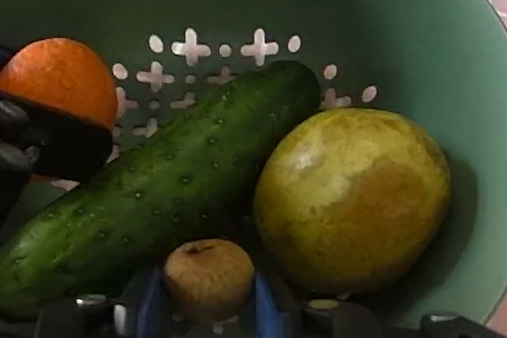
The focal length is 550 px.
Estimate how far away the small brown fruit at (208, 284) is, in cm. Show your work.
Real size ~ 2.3 cm
Edge pixels: (208, 239), (208, 322)
Size in pixels = 322 - 239 = 83 px
Depth = focal length * real size / size in pixels = 550 * 2.3 / 83 = 15.2 cm
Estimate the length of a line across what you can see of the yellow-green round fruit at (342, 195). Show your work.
Real size ~ 5.8 cm
Edge pixels: (275, 150), (423, 250)
Size in pixels = sqrt((423 - 275)**2 + (250 - 150)**2) = 179 px
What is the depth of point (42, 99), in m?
0.153
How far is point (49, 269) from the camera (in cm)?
14.6
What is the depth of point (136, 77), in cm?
24.5
